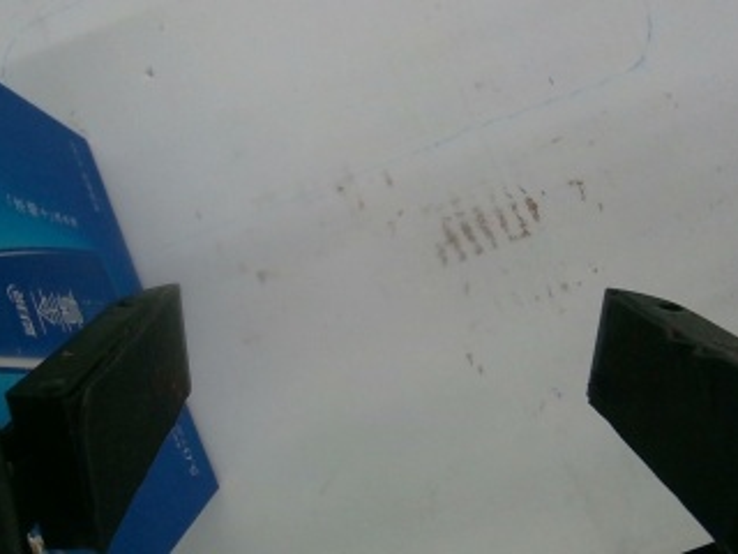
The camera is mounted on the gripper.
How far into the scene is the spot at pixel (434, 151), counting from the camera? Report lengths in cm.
I'd say 33.2 centimetres.
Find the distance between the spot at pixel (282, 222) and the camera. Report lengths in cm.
It's roughly 32.6 centimetres from the lens.
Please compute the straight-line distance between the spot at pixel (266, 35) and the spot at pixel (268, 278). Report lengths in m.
approx 0.162 metres
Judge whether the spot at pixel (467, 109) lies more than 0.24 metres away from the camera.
Yes.
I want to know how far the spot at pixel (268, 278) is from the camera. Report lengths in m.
That's 0.324 metres.
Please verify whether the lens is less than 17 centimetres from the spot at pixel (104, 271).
No.
